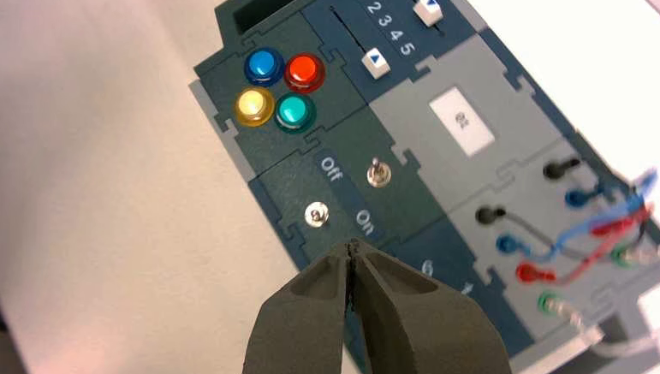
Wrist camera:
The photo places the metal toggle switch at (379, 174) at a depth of 10.6 inches.
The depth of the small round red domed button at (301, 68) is 11.1 inches.
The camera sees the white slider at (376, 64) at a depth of 10.6 inches.
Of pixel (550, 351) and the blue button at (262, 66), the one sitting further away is the blue button at (262, 66).
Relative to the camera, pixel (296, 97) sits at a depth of 10.9 inches.
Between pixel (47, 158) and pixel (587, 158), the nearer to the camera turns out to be pixel (587, 158).
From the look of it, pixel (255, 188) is 11.0 inches from the camera.
